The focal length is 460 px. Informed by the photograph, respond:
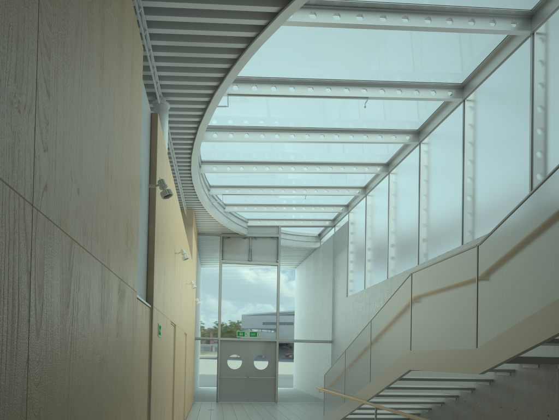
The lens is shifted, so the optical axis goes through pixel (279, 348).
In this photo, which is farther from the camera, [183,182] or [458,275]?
[183,182]

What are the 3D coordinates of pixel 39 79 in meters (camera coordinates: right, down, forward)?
(-0.87, -0.98, 1.69)

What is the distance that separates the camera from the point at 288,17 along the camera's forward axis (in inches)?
203

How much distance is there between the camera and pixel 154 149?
4953 mm

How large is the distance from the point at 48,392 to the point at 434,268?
180 inches

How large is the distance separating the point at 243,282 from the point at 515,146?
10387mm

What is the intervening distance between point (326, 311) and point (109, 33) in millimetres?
13705

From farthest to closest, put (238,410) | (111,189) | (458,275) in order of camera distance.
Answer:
1. (238,410)
2. (458,275)
3. (111,189)

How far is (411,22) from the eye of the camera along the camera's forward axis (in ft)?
19.4

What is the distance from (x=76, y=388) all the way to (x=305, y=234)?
576 inches

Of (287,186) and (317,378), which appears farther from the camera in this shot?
(317,378)

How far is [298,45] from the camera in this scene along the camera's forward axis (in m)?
6.50

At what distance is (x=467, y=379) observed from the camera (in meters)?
6.72

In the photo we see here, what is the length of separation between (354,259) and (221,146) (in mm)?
5592

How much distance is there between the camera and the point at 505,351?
399cm

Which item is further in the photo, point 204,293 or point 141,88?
point 204,293

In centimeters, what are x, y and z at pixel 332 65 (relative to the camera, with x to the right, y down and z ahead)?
(80, -429, 703)

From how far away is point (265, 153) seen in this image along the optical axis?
10.3 metres

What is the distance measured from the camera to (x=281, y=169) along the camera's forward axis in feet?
36.9

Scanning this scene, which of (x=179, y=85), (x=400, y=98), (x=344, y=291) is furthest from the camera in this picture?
(x=344, y=291)

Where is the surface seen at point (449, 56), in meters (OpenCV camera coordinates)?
(2.54, -4.37, 6.95)

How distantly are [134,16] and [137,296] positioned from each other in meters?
2.11

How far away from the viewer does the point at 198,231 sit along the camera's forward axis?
15364 millimetres
